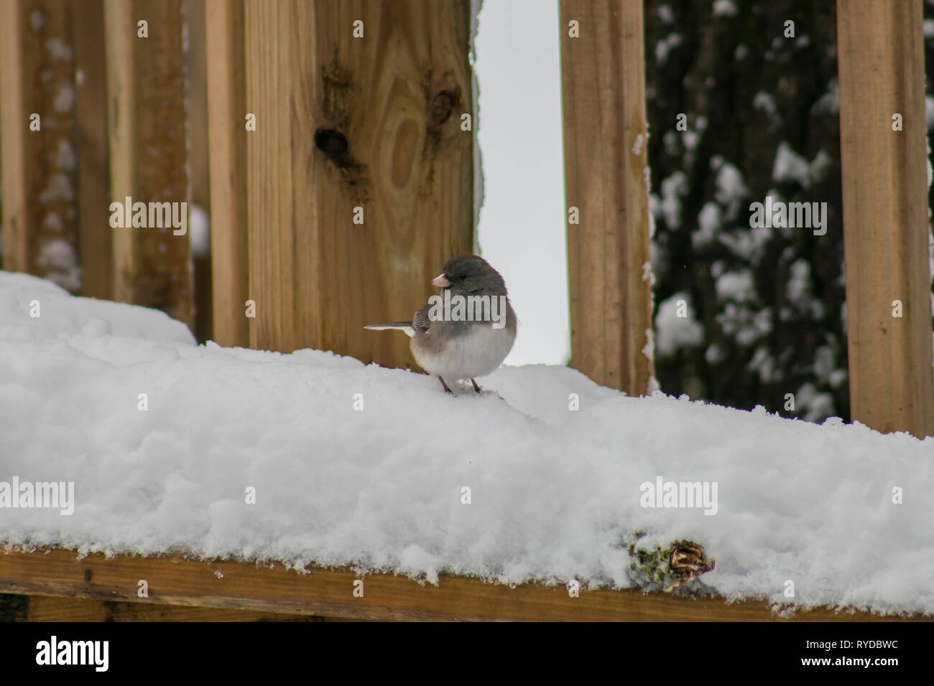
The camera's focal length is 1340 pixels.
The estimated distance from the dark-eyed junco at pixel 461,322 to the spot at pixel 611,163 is 18.5 centimetres.
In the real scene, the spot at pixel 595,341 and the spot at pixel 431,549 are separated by 29.3 centimetres, point to point.
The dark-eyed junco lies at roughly 108.5 centimetres from the camera.
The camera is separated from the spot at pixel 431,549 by 91.2 centimetres.
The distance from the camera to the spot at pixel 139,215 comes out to 133.8 centimetres.
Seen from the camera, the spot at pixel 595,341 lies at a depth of 113.1 centimetres.
